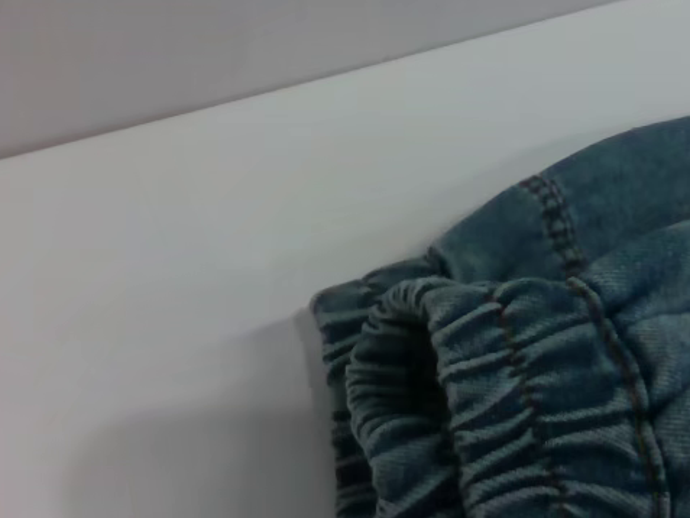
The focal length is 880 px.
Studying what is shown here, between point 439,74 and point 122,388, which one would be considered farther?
point 439,74

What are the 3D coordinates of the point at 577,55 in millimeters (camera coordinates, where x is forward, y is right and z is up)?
(406, 106, 93)

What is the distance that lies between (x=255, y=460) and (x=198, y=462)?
1.9 cm

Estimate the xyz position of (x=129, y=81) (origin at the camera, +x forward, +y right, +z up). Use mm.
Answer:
(343, -85, 70)

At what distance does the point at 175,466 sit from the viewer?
29.1 cm

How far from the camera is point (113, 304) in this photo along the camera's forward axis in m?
0.320

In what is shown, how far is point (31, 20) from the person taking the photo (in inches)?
11.94

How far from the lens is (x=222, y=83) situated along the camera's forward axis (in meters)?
0.364

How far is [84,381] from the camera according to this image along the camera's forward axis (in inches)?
11.94

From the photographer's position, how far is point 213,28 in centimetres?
33.7

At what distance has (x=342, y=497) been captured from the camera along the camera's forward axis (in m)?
0.287

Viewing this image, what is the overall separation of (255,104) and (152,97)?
0.148 ft

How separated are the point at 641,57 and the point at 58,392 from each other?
291 mm

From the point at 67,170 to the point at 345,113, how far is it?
118mm

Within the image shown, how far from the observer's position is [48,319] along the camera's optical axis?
12.39 inches

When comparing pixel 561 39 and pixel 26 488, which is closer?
pixel 26 488

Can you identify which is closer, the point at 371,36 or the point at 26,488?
the point at 26,488

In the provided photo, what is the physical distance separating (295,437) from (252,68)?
0.510 feet

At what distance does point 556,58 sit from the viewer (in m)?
0.404

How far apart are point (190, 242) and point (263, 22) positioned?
9.2 cm

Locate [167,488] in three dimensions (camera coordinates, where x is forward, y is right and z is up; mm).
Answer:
(288, -58, -75)
